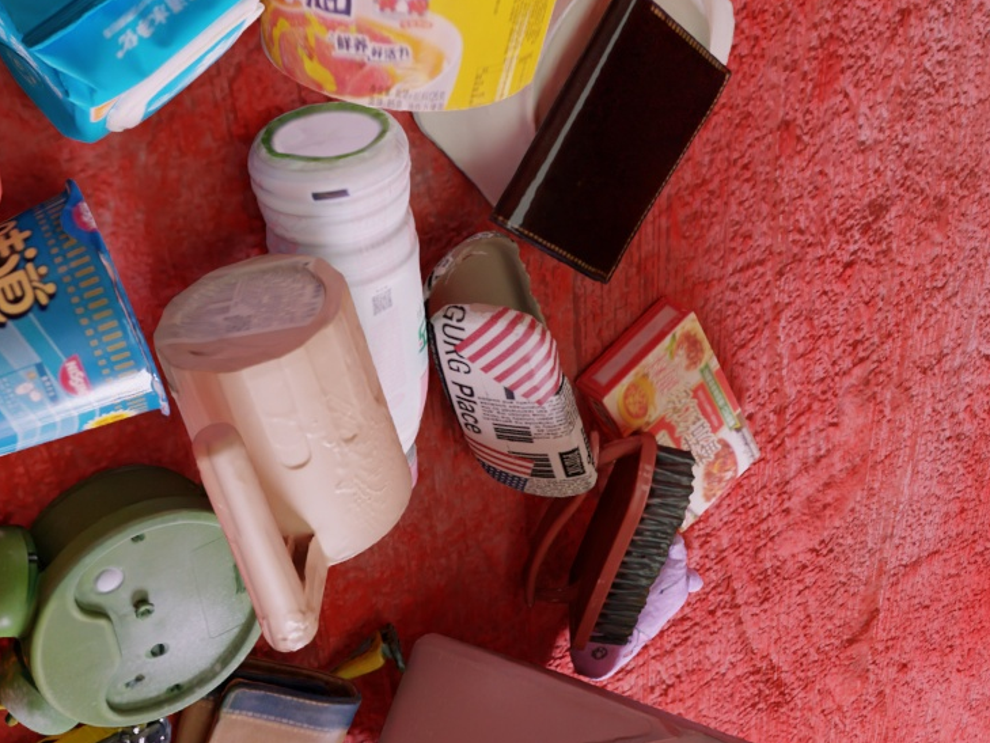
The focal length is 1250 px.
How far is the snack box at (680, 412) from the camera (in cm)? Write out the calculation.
Edge pixels: (621, 335), (733, 483)
True span across the line of sight ≈ 11.2 cm
Span in the image = √((733 − 621)² + (483 − 335)²) = 186 px
Depth = focal length × true span ÷ span in the image = 1250 × 11.2 ÷ 186 = 75.3 cm
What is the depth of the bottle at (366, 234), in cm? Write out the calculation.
Edge pixels: (378, 109), (412, 479)
True span across the line of sight ≈ 16.9 cm
Span in the image = √((412 − 378)² + (479 − 109)²) = 372 px
Depth = focal length × true span ÷ span in the image = 1250 × 16.9 ÷ 372 = 56.8 cm
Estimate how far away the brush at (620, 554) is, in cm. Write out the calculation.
Edge pixels: (664, 445), (572, 648)
True span across the line of sight ≈ 12.9 cm
Span in the image = √((664 − 572)² + (648 − 445)²) = 223 px
Depth = focal length × true span ÷ span in the image = 1250 × 12.9 ÷ 223 = 72.3 cm
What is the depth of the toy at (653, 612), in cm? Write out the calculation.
Edge pixels: (687, 551), (575, 672)
True span across the line of sight ≈ 10.7 cm
Span in the image = √((687 − 575)² + (672 − 551)²) = 165 px
Depth = focal length × true span ÷ span in the image = 1250 × 10.7 ÷ 165 = 81.1 cm
